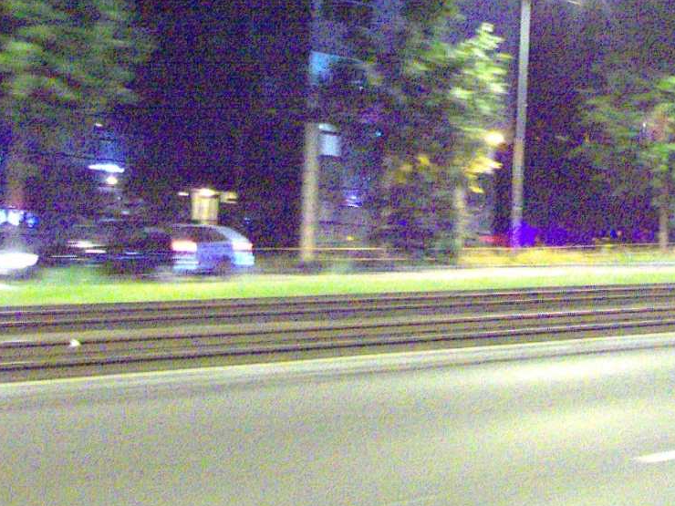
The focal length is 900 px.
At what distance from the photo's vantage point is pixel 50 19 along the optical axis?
2888 cm

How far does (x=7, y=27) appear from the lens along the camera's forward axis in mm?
27280

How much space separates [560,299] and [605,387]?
27.8 feet

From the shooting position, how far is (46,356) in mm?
7844

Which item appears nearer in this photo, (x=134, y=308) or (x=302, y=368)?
(x=302, y=368)

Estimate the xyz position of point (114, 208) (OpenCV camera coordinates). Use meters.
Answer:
(-14.29, -2.71, 56.16)

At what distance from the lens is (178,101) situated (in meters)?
59.9

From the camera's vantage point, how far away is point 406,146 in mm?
35605

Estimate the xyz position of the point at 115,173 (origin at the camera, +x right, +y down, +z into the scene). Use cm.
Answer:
(-1425, -485, 5624)

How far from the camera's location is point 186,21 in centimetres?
5926

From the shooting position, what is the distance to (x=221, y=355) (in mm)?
8435

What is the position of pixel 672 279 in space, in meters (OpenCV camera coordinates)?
(7.62, 0.55, 21.47)

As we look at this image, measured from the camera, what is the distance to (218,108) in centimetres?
5466

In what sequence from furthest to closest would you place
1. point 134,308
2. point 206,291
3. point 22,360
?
point 206,291 → point 134,308 → point 22,360

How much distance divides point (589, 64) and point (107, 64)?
86.4 ft

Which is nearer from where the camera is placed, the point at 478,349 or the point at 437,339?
the point at 478,349

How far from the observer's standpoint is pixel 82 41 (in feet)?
82.6

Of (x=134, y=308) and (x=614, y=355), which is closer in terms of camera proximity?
(x=614, y=355)

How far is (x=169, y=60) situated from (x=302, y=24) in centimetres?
1930

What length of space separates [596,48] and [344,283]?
31446 mm

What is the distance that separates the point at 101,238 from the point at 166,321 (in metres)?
7.37

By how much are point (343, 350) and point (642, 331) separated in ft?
14.2

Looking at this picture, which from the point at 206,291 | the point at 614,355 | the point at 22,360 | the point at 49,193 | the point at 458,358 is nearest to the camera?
the point at 22,360
